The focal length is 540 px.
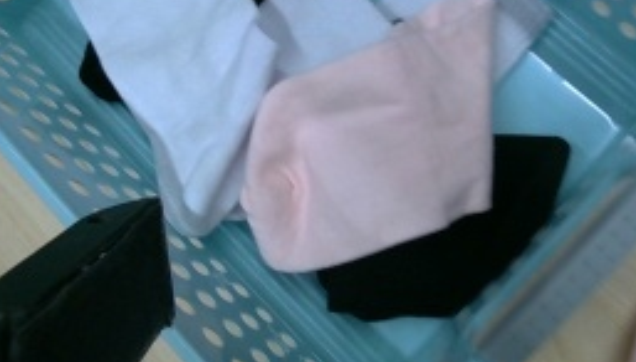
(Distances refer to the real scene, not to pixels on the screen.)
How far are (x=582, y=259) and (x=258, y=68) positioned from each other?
0.487 ft

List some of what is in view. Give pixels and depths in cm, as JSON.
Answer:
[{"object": "light blue perforated basket", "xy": [629, 45], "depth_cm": 21.6}]

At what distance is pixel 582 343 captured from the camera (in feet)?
0.723

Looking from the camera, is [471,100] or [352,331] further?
[352,331]

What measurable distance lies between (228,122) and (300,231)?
0.056 m

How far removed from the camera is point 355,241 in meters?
0.221

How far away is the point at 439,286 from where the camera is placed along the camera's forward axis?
21.9 centimetres

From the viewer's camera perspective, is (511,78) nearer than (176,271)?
No

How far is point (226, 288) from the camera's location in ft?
0.749

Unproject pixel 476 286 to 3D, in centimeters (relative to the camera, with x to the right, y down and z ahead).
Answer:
(6.5, 4.3, 21.5)

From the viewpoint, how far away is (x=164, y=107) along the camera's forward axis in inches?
10.27

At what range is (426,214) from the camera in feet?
0.701

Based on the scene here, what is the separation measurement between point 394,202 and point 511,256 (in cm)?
5.3

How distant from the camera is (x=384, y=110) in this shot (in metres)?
0.215

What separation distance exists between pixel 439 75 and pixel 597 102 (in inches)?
3.05

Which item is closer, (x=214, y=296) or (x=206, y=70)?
(x=214, y=296)

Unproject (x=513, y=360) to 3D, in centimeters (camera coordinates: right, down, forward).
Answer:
(5.7, 5.3, 15.2)

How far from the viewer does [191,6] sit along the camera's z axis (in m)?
0.271
